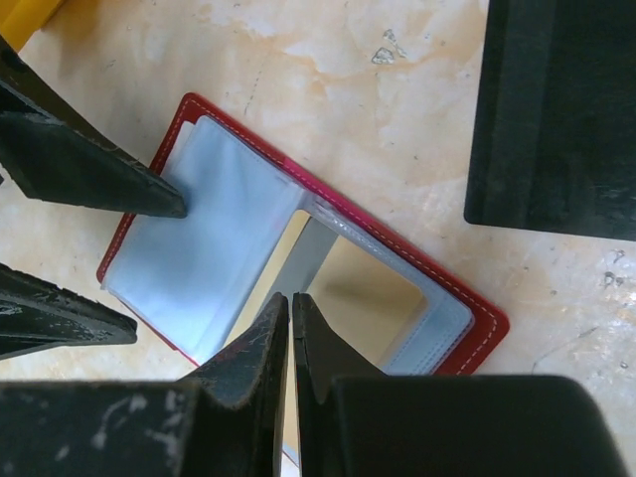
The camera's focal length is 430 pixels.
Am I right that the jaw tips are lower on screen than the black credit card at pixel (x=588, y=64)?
yes
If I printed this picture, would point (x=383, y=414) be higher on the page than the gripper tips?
no
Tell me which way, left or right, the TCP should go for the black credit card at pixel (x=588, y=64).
right
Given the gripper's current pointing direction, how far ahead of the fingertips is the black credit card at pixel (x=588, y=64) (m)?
0.038 m
